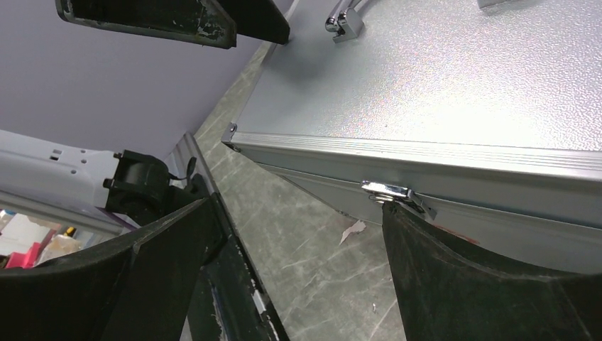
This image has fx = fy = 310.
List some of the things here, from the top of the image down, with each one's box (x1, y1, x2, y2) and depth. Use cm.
silver metal case: [224, 0, 602, 273], 10.0 cm
white paper scrap: [339, 220, 366, 245], 30.7 cm

